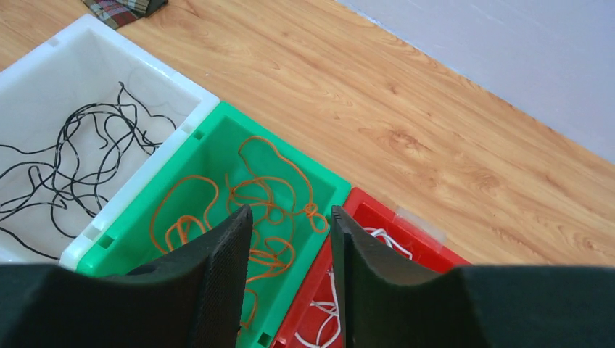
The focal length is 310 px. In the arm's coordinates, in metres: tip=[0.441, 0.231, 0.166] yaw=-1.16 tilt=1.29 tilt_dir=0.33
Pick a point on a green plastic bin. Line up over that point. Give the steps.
Green plastic bin: at (206, 157)
Going straight down, the gripper lands at: (254, 256)
Gap right in the picture ≈ -0.048 m
Gap up in the picture ≈ 0.063 m
Picture right, in the arm's axes = (cos(yaw), sin(yaw)) = (cos(-1.16), sin(-1.16)) = (0.399, -0.917)
Picture up, in the arm's axes = (-sin(yaw), cos(yaw)) = (0.917, 0.399)
Move = gap right × picture right + gap up × picture up = -0.048 × (0.399, -0.917) + 0.063 × (0.917, 0.399) = (0.039, 0.069) m
Target = tip + move = (0.441, 0.231) + (0.039, 0.069) = (0.480, 0.300) m
Length of the move = √(0.039² + 0.069²) = 0.079 m
Already lined up (within 0.02 m)? 0.079 ≥ 0.02, so no
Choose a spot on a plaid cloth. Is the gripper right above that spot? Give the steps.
Plaid cloth: at (120, 17)
Going straight down, the gripper lands at: (254, 256)
Gap right in the picture ≈ -0.157 m
Gap up in the picture ≈ 0.235 m
Picture right, in the arm's axes = (cos(yaw), sin(yaw)) = (cos(-1.16), sin(-1.16)) = (0.399, -0.917)
Picture up, in the arm's axes = (-sin(yaw), cos(yaw)) = (0.917, 0.399)
Move = gap right × picture right + gap up × picture up = -0.157 × (0.399, -0.917) + 0.235 × (0.917, 0.399) = (0.153, 0.238) m
Target = tip + move = (0.441, 0.231) + (0.153, 0.238) = (0.594, 0.469) m
Length of the move = √(0.153² + 0.238²) = 0.283 m
Lined up (within 0.02 m)? 0.283 ≥ 0.02, so no
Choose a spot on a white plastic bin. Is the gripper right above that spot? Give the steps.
White plastic bin: at (69, 74)
Going straight down, the gripper lands at: (254, 256)
Gap right in the picture ≈ -0.157 m
Gap up in the picture ≈ 0.121 m
Picture right, in the arm's axes = (cos(yaw), sin(yaw)) = (cos(-1.16), sin(-1.16)) = (0.399, -0.917)
Picture up, in the arm's axes = (-sin(yaw), cos(yaw)) = (0.917, 0.399)
Move = gap right × picture right + gap up × picture up = -0.157 × (0.399, -0.917) + 0.121 × (0.917, 0.399) = (0.048, 0.192) m
Target = tip + move = (0.441, 0.231) + (0.048, 0.192) = (0.489, 0.423) m
Length of the move = √(0.048² + 0.192²) = 0.198 m
Lined up (within 0.02 m)? 0.198 ≥ 0.02, so no
